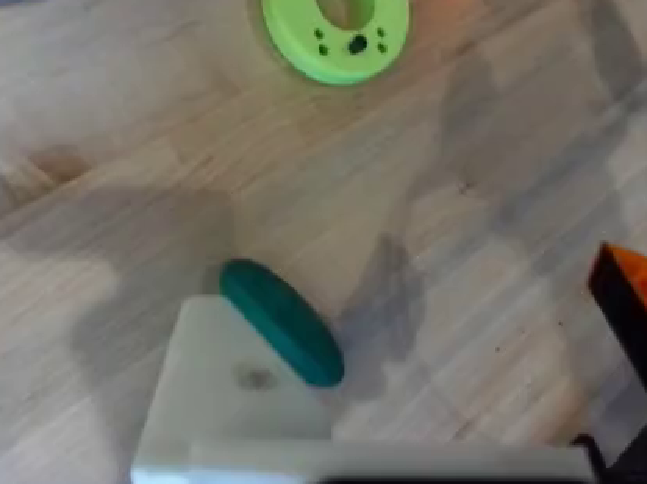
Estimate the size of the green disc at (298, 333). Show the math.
Real size: about 8.8 cm
Edges: (231, 261), (340, 379)
Apparent size = sqrt((340 - 231)^2 + (379 - 261)^2) = 161 px
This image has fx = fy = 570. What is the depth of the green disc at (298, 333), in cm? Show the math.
Distance = focal length * real size / apparent size = 570 * 8.8 / 161 = 31.2 cm
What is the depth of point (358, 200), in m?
0.343
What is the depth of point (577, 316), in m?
0.414
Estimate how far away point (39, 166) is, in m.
0.272
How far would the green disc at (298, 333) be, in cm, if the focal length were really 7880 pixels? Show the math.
Distance = focal length * real size / apparent size = 7880 * 8.8 / 161 = 430.7 cm
